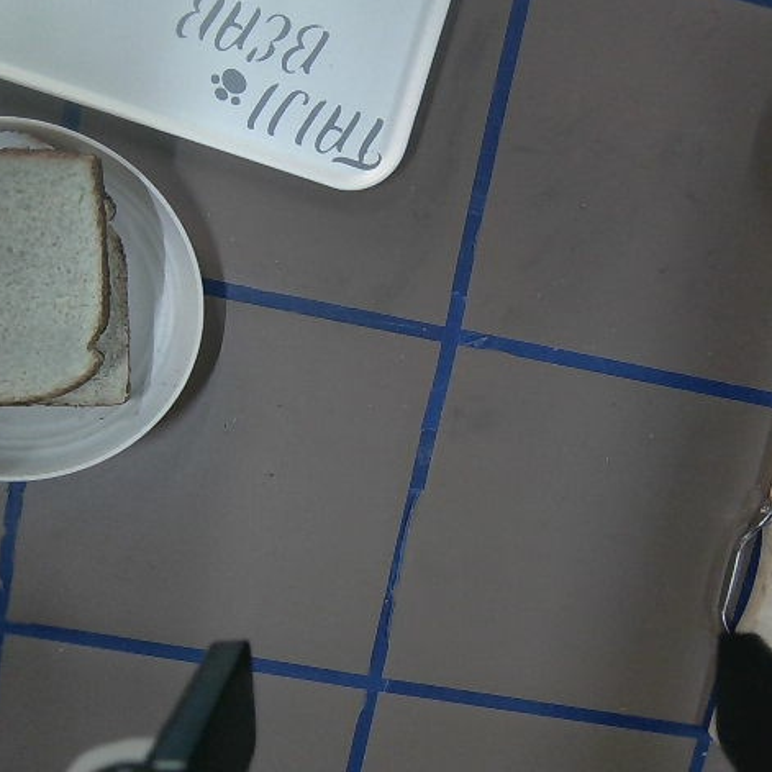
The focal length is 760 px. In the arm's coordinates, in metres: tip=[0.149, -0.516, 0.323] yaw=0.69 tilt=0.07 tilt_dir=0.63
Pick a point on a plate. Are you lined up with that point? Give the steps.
Plate: at (5, 443)
Going straight down, the gripper lands at: (409, 420)
Error right in the image ≈ -0.241 m
Error up in the image ≈ -0.005 m
Image right, in the arm's axes = (cos(yaw), sin(yaw)) = (cos(0.69), sin(0.69)) = (0.771, 0.637)
Image up, in the arm's axes = (-sin(yaw), cos(yaw)) = (-0.637, 0.771)
Move = error right * image right + error up * image up = -0.241 * (0.771, 0.637) + (-0.005) * (-0.637, 0.771) = (-0.183, -0.157) m
Goal = tip + move = (0.149, -0.516) + (-0.183, -0.157) = (-0.034, -0.673) m
Distance to move = sqrt((-0.183)^2 + (-0.157)^2) = 0.241 m
Lined up (within 0.02 m)? 0.241 >= 0.02, so no
